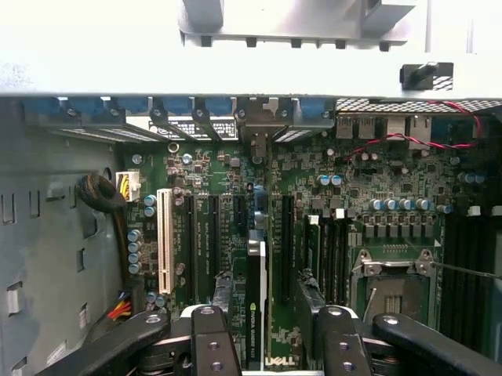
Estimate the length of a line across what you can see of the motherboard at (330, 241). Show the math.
True size ≈ 27.0 cm
Edges: (129, 251), (443, 236)
Size in pixels = √((443 - 129)² + (251 - 236)²) = 314 px
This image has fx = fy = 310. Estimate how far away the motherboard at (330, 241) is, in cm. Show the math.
Depth = focal length × true size / size in pixels = 310 × 27.0 / 314 = 26.7 cm
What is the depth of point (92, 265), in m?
0.218
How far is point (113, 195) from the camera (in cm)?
22.0
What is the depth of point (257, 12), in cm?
26.3
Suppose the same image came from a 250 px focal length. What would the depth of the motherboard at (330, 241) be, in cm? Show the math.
Depth = focal length × true size / size in pixels = 250 × 27.0 / 314 = 21.5 cm
